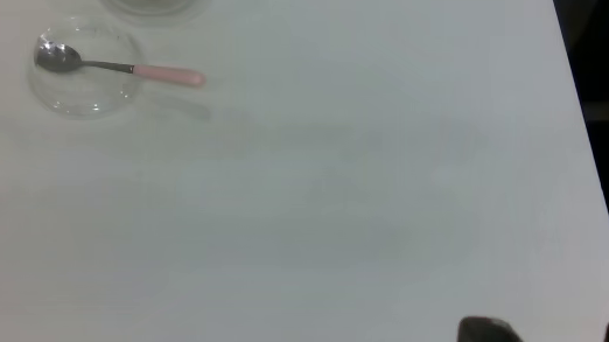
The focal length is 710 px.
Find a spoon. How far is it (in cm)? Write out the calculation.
Location: (60, 58)
Opposite edges: (35, 54), (204, 82)
Size in pixels = √((204 − 35)² + (82 − 54)²) = 171 px
Physical size ≈ 13.3 cm
Depth = focal length × physical size ÷ size in pixels = 710 × 13.3 ÷ 171 = 55.2 cm
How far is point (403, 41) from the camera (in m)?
0.57
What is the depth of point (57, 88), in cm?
54.1
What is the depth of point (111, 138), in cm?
52.2
